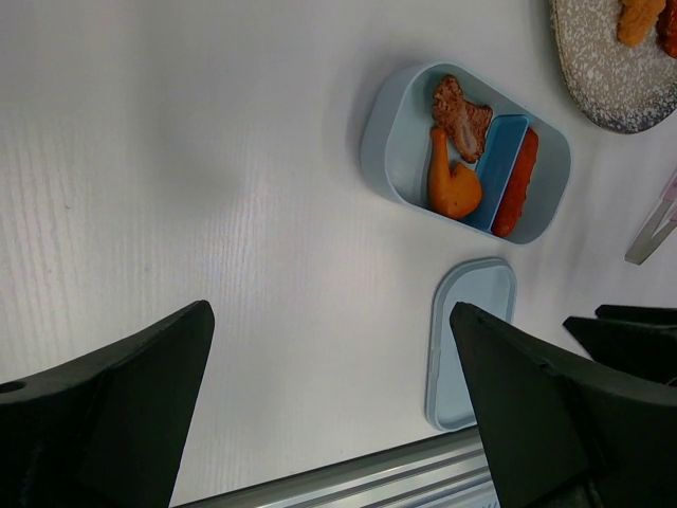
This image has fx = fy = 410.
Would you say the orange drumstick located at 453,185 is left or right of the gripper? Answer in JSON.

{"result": "right"}

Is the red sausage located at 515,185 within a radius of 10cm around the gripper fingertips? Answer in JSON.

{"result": false}

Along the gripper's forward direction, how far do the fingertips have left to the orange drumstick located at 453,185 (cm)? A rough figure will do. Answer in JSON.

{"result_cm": 17}

